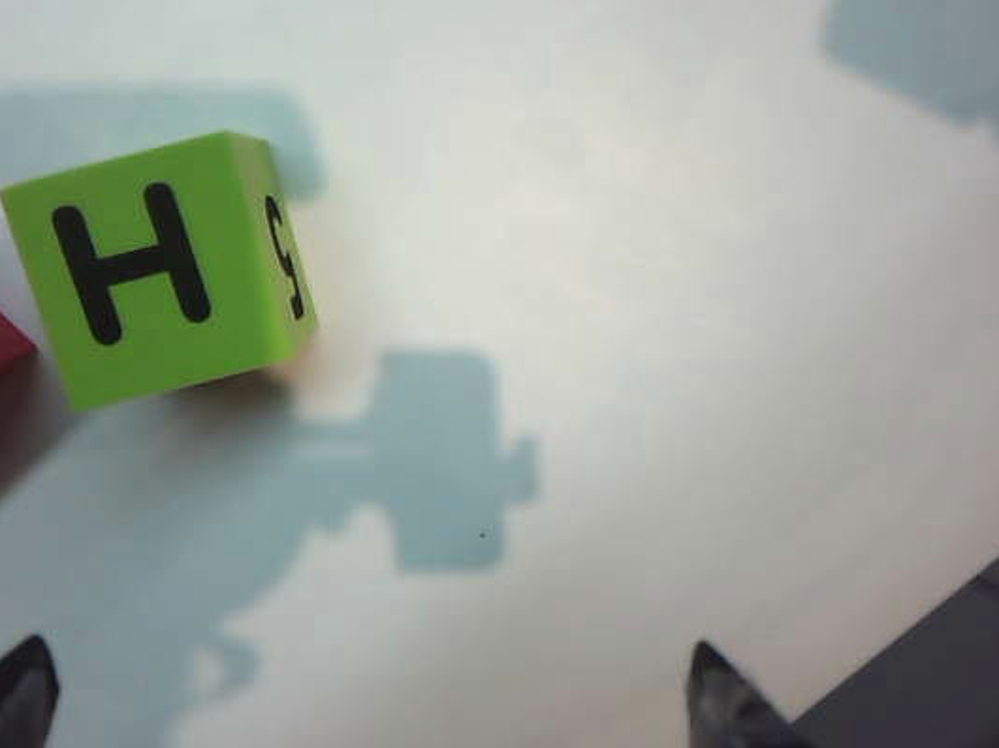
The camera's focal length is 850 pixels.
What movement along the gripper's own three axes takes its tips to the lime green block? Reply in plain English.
To get to the lime green block: 0.054 m to the left, 0.004 m up and 0.103 m forward.
